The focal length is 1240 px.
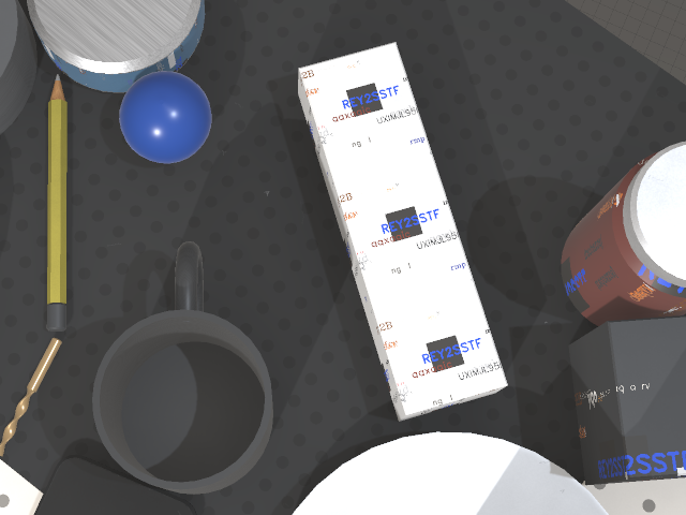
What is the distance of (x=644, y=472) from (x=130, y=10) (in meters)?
0.32

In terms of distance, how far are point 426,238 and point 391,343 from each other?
0.05m

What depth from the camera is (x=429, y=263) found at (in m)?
0.57

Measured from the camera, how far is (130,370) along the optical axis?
57.3 cm

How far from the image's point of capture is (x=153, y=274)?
0.60 metres

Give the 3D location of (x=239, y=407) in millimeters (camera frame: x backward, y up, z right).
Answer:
(-588, -71, -49)

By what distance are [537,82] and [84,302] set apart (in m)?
0.25

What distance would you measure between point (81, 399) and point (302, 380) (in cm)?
10.6

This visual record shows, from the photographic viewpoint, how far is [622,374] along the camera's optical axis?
0.53 meters

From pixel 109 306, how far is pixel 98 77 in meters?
0.11

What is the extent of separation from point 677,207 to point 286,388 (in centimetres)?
20.5

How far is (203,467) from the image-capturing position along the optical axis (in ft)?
1.91

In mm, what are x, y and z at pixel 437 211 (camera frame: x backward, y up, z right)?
(-580, 21, 44)

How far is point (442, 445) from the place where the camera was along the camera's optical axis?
57.4 cm

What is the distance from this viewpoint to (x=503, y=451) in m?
0.57

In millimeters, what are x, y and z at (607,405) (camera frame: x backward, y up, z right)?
(-543, -64, 115)

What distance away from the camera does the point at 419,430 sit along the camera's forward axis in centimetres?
59.4

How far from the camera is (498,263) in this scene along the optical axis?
613mm
